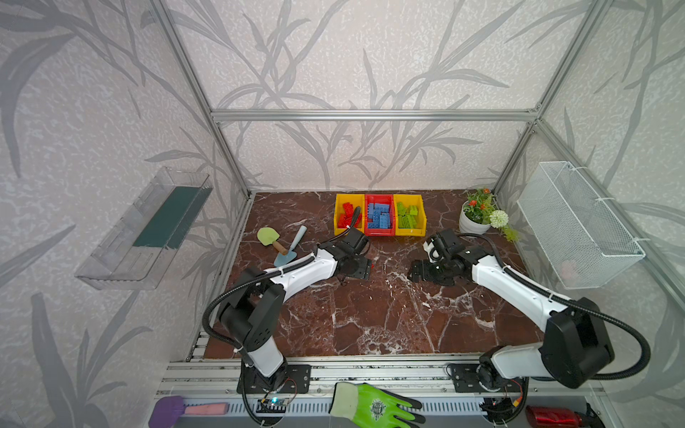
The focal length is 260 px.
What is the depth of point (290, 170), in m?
1.184
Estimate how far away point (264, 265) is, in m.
0.985
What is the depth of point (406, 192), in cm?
123.3
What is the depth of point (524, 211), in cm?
89.8
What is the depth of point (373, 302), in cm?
89.8
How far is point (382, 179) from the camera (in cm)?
122.8
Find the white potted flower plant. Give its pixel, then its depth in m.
(479, 213), 0.963 m
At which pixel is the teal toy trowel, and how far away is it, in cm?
(302, 230), 106.0 cm
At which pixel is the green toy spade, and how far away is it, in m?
(267, 236), 1.074 m
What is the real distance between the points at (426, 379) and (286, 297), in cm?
52.7
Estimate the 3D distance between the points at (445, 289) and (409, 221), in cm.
29.2
